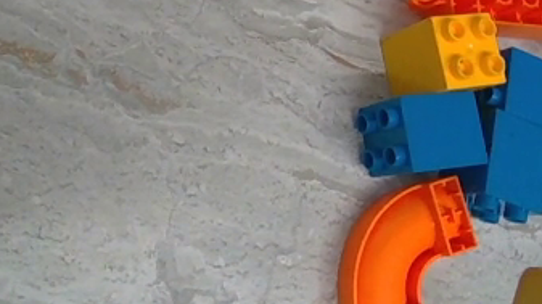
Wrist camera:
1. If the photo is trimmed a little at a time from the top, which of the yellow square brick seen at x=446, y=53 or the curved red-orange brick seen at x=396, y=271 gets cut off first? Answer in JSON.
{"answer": "the yellow square brick"}
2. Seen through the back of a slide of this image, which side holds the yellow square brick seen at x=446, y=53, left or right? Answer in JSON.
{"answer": "left"}
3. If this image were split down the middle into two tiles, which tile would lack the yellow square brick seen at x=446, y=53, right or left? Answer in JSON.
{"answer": "left"}
